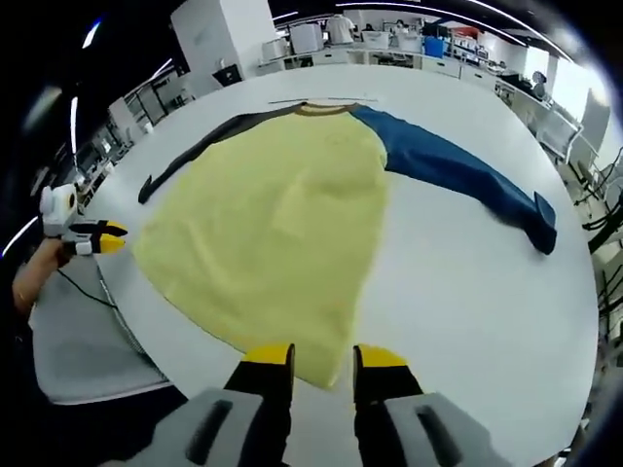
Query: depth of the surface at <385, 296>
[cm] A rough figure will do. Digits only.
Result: 15
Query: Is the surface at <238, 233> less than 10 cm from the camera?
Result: no
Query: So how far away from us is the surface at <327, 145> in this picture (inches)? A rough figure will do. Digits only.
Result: 10
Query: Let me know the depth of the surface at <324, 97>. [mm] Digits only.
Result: 387
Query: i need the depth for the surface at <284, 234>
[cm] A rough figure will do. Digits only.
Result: 19
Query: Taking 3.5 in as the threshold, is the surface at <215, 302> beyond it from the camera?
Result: yes
